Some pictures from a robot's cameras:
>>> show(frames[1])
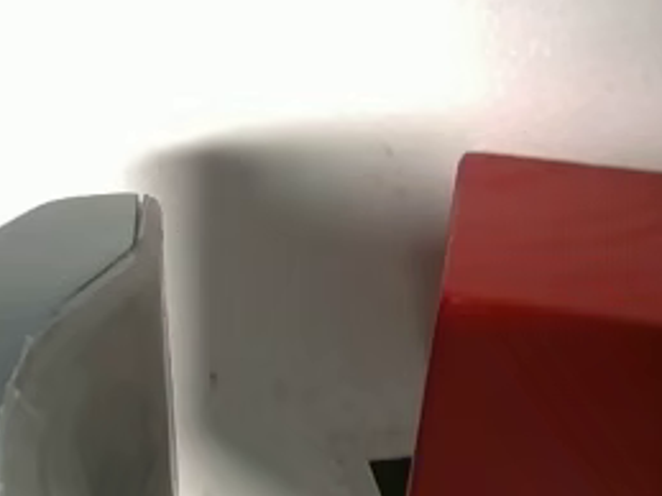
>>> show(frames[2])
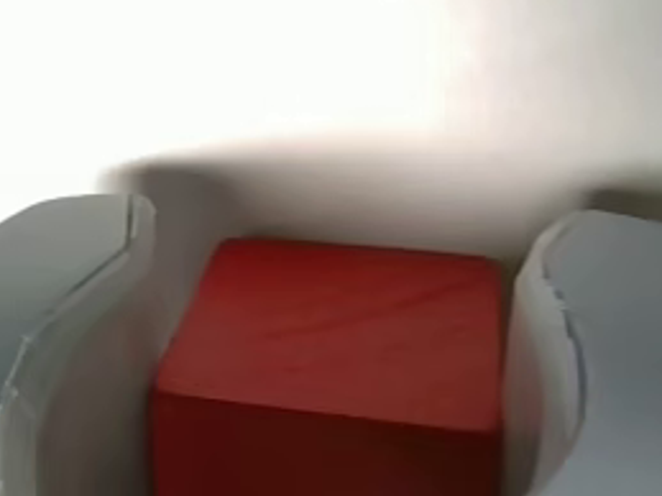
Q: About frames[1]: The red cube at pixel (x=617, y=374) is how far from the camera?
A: 11.6 cm.
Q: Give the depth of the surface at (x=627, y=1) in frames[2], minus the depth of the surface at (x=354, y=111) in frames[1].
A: -2.1 cm.
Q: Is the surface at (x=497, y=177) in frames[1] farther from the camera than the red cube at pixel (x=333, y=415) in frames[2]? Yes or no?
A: Yes.
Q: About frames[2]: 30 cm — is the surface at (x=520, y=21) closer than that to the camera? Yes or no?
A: Yes.
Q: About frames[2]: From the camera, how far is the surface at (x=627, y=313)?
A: 9.3 cm.
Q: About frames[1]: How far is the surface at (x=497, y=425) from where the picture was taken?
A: 12.1 cm.
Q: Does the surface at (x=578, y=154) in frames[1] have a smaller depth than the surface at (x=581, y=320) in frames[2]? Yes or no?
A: No.
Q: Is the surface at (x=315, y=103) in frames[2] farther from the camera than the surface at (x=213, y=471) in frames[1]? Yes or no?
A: No.
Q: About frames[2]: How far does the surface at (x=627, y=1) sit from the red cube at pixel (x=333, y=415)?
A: 6.1 cm.
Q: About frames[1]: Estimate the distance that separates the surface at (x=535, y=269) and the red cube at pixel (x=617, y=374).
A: 1.5 cm.
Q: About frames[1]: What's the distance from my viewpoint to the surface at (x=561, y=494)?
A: 12.4 cm.
